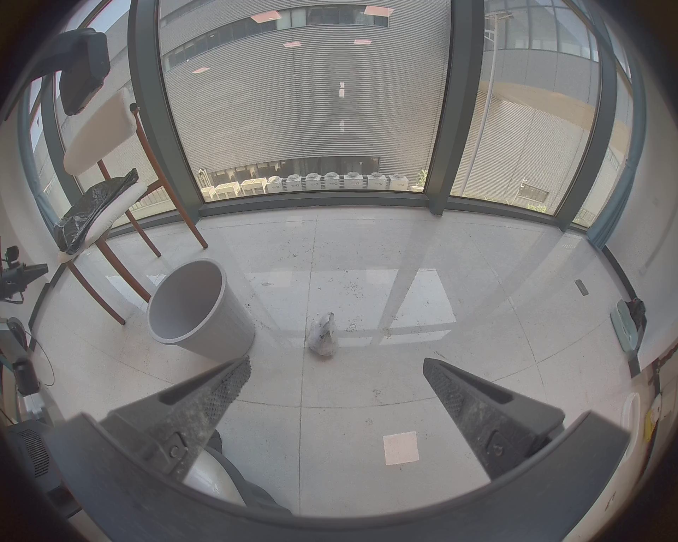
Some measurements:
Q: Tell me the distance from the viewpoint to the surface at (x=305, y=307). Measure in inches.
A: 23.4
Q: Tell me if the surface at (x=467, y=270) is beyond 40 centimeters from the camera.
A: Yes
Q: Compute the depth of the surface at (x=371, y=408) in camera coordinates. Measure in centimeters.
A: 39.8
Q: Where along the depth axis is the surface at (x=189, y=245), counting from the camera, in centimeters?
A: 82.0
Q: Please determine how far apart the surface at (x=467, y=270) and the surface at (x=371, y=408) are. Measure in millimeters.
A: 662
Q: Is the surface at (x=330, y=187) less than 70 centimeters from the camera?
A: No
